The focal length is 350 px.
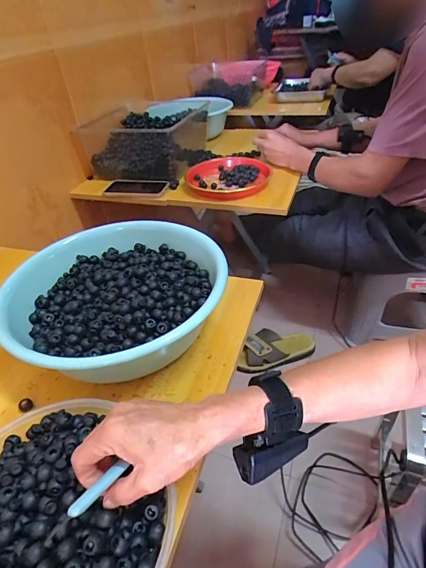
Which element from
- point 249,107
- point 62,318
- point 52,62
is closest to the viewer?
point 62,318

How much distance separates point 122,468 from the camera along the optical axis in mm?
291

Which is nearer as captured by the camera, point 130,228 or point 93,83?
point 130,228

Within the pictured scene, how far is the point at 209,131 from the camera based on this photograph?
3.670 feet

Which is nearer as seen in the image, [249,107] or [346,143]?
[346,143]

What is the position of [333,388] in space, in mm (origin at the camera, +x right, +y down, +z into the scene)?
(107, 93, 314)

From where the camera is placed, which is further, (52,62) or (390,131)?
(52,62)

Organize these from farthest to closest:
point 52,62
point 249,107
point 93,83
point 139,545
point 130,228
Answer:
point 249,107
point 93,83
point 52,62
point 130,228
point 139,545

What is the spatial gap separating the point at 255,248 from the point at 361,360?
1.001 meters

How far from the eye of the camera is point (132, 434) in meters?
0.279

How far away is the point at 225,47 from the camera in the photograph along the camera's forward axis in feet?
4.458

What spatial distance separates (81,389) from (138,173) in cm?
63.5

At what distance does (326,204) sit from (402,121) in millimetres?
492

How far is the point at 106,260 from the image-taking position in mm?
574

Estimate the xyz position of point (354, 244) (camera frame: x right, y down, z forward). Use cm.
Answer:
(37.5, -10.5, 93.8)

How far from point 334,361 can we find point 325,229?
0.783 meters

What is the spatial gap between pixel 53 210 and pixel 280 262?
0.768 m

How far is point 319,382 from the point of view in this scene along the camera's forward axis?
1.036 feet

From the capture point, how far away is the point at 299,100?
1.355 metres

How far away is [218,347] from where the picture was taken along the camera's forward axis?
0.490 meters

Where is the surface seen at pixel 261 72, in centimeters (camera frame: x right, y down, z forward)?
(18.5, -80.2, 133.8)

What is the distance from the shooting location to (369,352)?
335 millimetres

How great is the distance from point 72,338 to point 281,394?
0.895 ft
